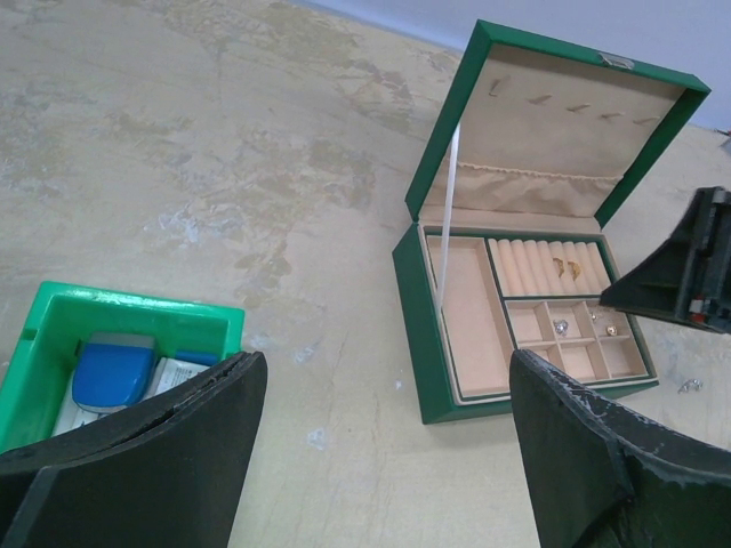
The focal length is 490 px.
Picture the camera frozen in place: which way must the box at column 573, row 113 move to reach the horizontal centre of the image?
Left.
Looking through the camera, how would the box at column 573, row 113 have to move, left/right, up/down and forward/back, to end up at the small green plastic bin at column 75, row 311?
Left 35.1 centimeters, down 16.2 centimeters, back 11.4 centimeters.
